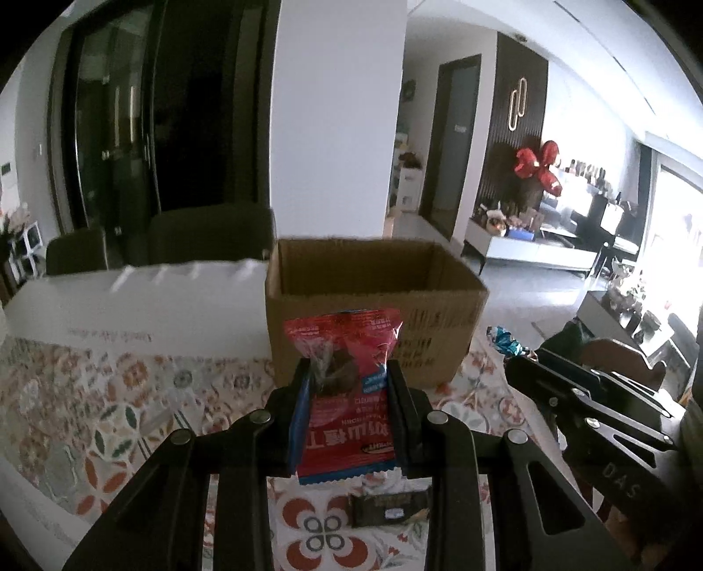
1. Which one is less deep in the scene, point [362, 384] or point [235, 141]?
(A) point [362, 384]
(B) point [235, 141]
A
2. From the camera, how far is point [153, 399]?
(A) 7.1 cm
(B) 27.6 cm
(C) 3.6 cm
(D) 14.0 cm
B
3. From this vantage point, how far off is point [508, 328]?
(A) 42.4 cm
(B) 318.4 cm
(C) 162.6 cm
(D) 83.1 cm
C
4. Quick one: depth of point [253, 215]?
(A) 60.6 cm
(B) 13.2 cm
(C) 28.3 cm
A
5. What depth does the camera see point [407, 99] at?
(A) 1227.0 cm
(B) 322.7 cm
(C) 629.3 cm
B
